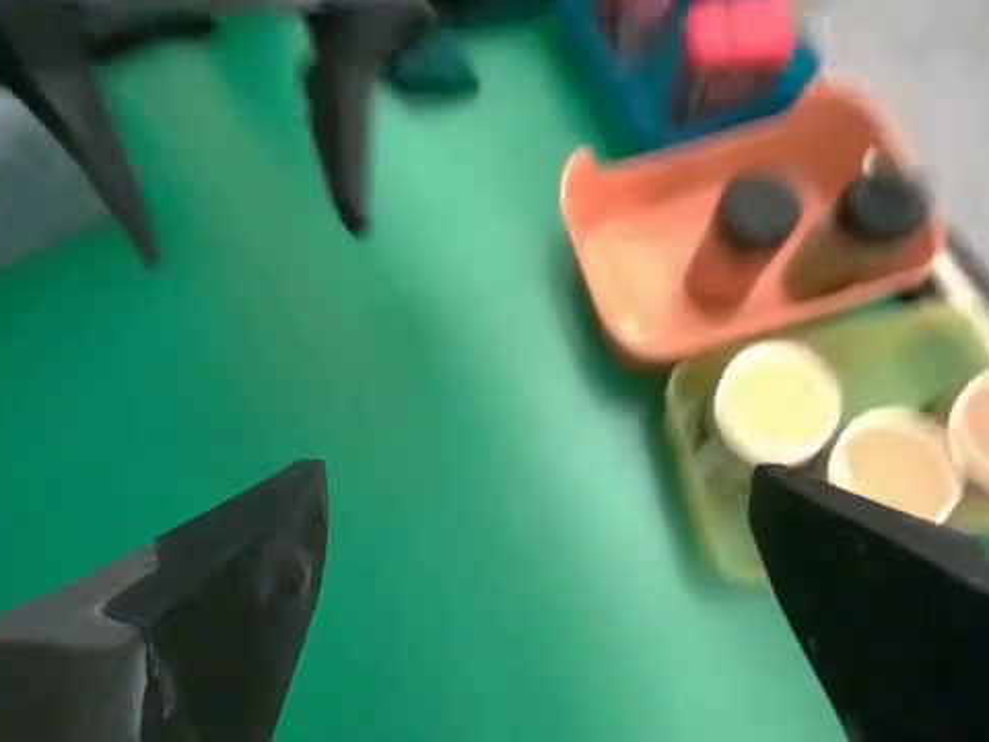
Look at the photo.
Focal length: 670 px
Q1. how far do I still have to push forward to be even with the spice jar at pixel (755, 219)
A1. 28.1 centimeters

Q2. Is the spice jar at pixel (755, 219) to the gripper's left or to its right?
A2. right

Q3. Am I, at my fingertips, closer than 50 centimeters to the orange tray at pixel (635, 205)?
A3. yes

